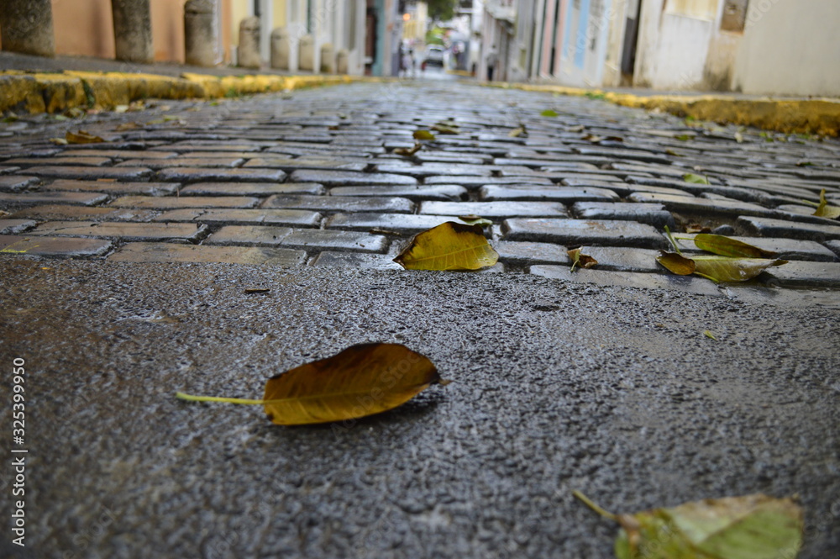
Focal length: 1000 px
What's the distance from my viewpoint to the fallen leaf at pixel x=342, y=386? 26.6 inches
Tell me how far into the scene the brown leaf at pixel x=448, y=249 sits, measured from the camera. 38.9 inches
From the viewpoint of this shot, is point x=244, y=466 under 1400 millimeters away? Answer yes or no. yes
